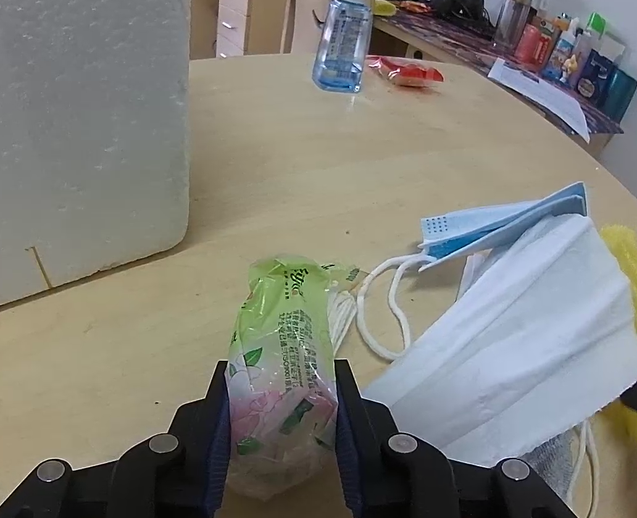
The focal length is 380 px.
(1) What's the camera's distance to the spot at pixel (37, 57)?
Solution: Approximately 77 millimeters.
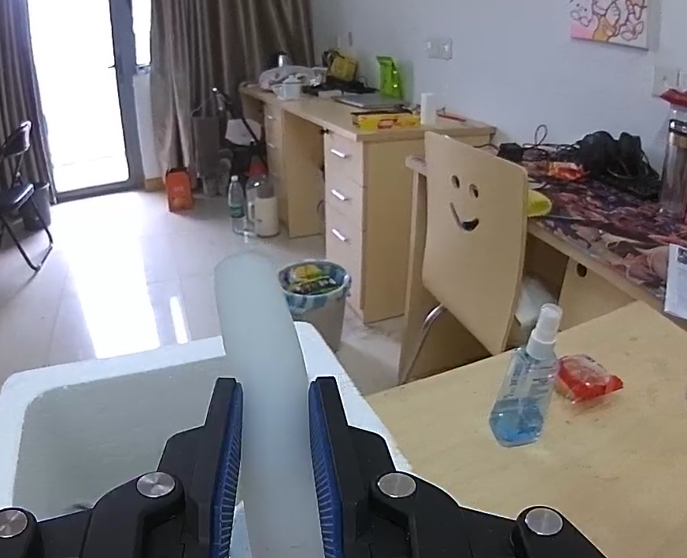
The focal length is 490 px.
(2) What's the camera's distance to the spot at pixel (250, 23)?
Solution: Approximately 3028 millimeters.
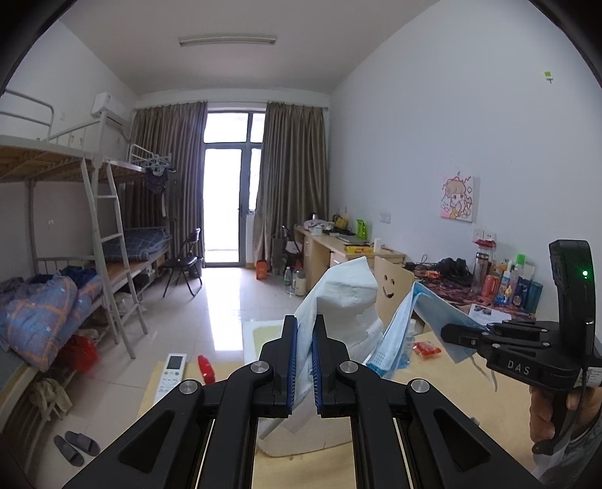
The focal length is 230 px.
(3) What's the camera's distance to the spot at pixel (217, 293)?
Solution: Approximately 2668 millimeters.
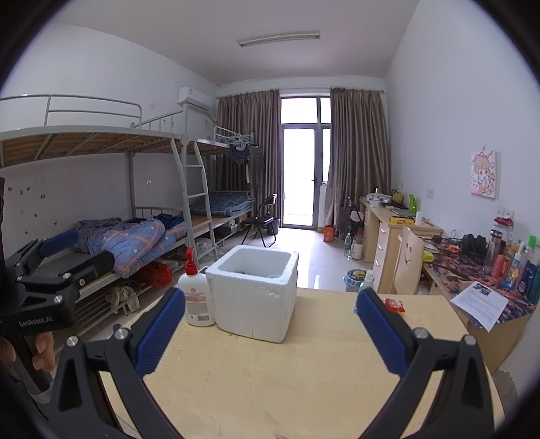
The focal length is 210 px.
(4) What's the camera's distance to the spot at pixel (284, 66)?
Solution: Approximately 2858 millimeters.
